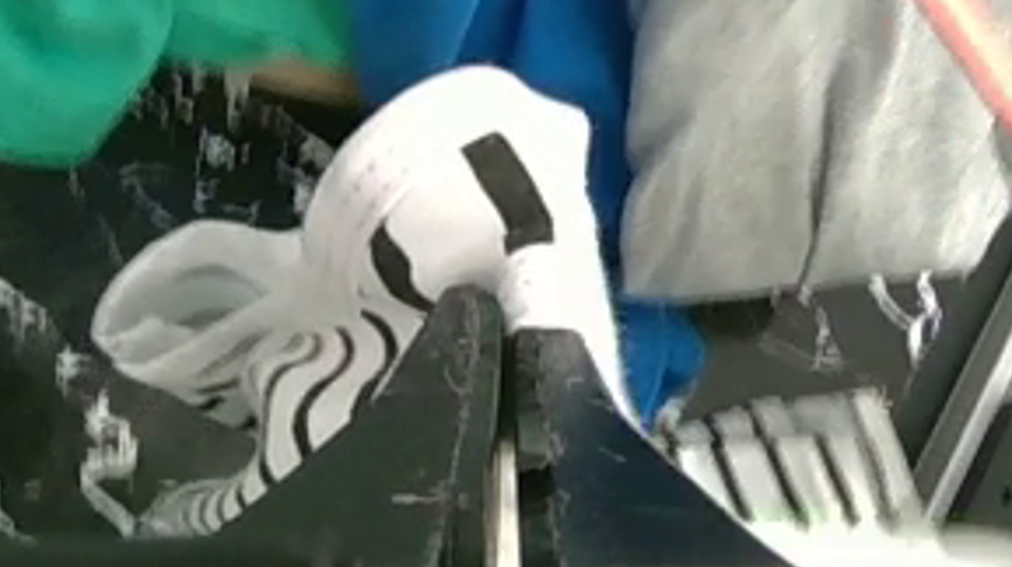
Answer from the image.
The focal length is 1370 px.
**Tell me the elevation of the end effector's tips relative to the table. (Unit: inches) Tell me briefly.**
The drop is 12.4 inches.

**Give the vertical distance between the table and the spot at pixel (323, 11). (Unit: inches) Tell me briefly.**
Its height is 2.4 inches.

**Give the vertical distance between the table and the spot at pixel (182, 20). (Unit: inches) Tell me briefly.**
Its height is 2.1 inches.

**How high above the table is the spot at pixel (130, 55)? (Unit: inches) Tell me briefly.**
Its height is 1.9 inches.

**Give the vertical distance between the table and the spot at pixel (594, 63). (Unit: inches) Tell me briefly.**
It's 4.0 inches up.

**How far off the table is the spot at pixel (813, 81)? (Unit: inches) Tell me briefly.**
It's 4.0 inches up.

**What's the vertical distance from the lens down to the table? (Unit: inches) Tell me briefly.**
The camera is at 17.5 inches.

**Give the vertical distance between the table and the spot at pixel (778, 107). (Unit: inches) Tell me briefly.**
Its height is 3.7 inches.

